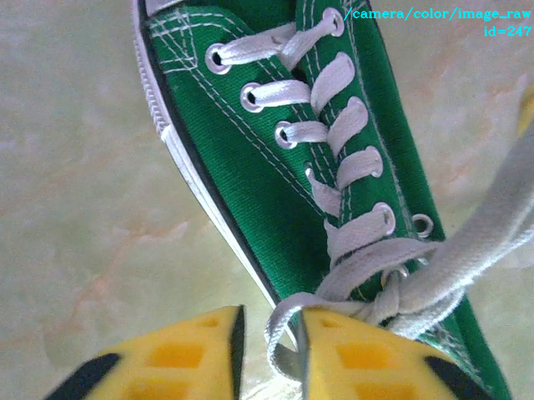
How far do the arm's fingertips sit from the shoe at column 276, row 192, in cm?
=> 3.9 cm
